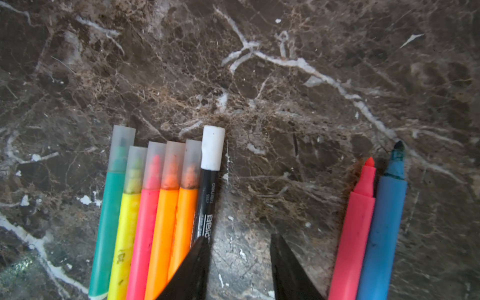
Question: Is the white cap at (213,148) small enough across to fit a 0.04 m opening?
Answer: Yes

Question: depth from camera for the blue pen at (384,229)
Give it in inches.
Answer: 4.6 in

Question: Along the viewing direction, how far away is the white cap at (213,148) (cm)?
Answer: 12.7 cm

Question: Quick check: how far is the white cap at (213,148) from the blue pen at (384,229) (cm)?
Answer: 13.1 cm

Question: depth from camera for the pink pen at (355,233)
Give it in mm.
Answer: 116 mm

